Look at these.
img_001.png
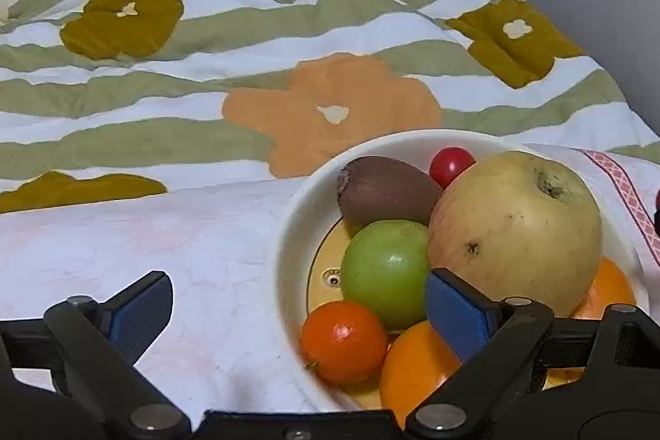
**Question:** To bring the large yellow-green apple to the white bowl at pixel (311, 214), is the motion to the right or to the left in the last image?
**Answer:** left

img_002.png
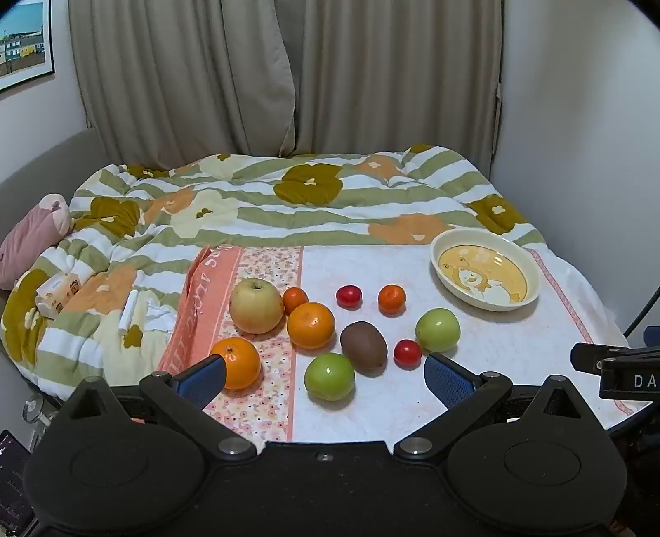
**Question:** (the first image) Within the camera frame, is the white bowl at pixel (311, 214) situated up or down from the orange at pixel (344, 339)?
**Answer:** up

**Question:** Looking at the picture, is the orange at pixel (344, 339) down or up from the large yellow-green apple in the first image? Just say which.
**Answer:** down

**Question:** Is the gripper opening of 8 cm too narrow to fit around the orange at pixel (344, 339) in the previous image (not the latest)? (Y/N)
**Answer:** N

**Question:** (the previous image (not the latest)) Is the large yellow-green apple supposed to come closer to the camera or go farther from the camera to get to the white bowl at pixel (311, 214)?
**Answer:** farther

